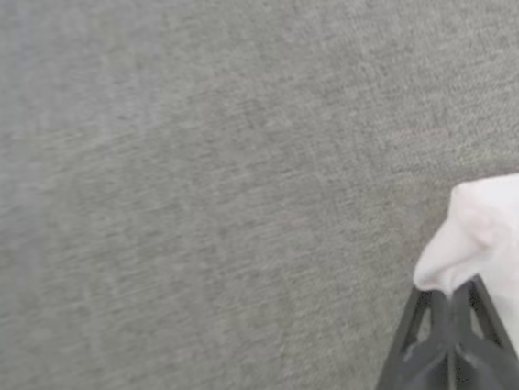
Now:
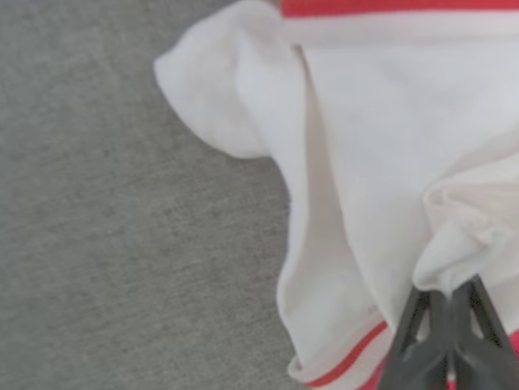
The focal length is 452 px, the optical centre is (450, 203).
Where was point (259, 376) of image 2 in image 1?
out of view
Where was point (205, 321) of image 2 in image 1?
out of view
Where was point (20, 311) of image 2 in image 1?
out of view
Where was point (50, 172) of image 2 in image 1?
out of view
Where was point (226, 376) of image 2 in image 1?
out of view
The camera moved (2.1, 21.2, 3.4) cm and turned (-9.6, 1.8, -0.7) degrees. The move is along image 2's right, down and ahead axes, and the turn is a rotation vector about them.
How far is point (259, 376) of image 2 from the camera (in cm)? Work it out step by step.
In image 1: out of view, so can't triangulate
Depth ≈ 12.1 cm
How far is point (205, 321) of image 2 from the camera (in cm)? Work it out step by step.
In image 1: out of view, so can't triangulate
Depth ≈ 11.7 cm
